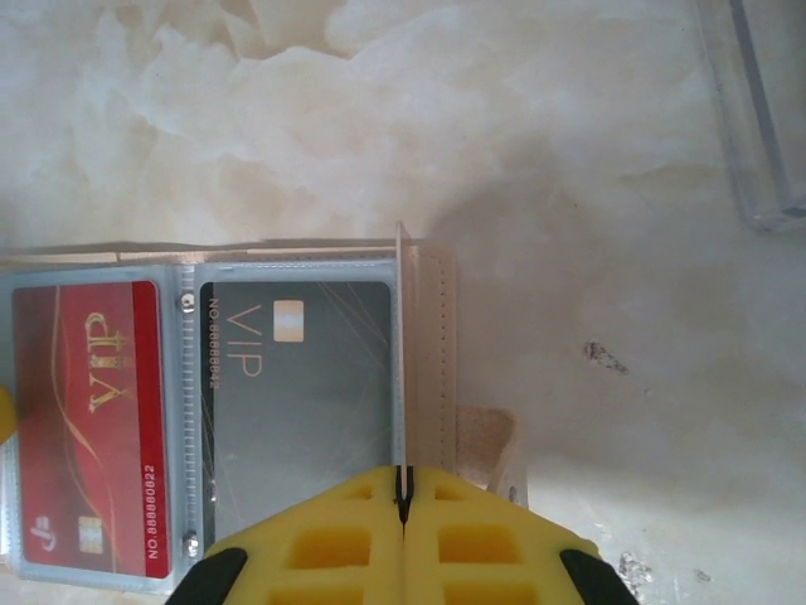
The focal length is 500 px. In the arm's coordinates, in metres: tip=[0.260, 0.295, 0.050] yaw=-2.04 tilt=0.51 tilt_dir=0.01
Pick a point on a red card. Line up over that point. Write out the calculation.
Red card: at (85, 339)
Where the gripper would land: (441, 441)
Offset right in the picture ≈ -0.105 m
Offset up in the picture ≈ 0.026 m
Picture right, in the arm's axes = (cos(yaw), sin(yaw)) = (cos(-2.04), sin(-2.04)) = (-0.452, -0.892)
Picture up, in the arm's axes = (-sin(yaw), cos(yaw)) = (0.892, -0.452)
Move = offset right × picture right + offset up × picture up = -0.105 × (-0.452, -0.892) + 0.026 × (0.892, -0.452) = (0.071, 0.082) m
New position = tip + move = (0.260, 0.295) + (0.071, 0.082) = (0.331, 0.377) m
Distance to move = √(0.071² + 0.082²) = 0.108 m
Lined up already (within 0.02 m)? 0.108 ≥ 0.02, so no
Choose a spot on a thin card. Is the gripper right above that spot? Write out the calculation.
Thin card: at (295, 353)
Where the gripper would land: (441, 441)
Offset right in the picture ≈ -0.039 m
Offset up in the picture ≈ 0.023 m
Picture right, in the arm's axes = (cos(yaw), sin(yaw)) = (cos(-2.04), sin(-2.04)) = (-0.452, -0.892)
Picture up, in the arm's axes = (-sin(yaw), cos(yaw)) = (0.892, -0.452)
Move = offset right × picture right + offset up × picture up = -0.039 × (-0.452, -0.892) + 0.023 × (0.892, -0.452) = (0.038, 0.024) m
New position = tip + move = (0.260, 0.295) + (0.038, 0.024) = (0.298, 0.319) m
Distance to move = √(0.038² + 0.024²) = 0.045 m
Lined up (within 0.02 m)? 0.045 ≥ 0.02, so no
